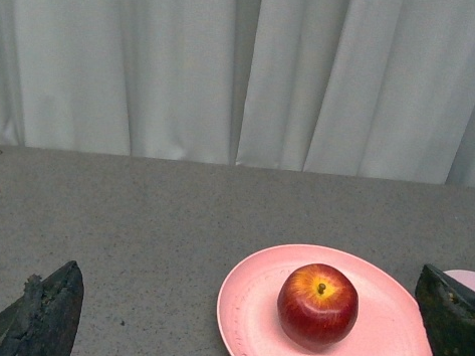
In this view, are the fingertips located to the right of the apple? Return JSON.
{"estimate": false}

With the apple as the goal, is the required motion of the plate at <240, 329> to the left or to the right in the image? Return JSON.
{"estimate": "right"}

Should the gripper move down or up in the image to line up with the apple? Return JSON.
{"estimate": "down"}

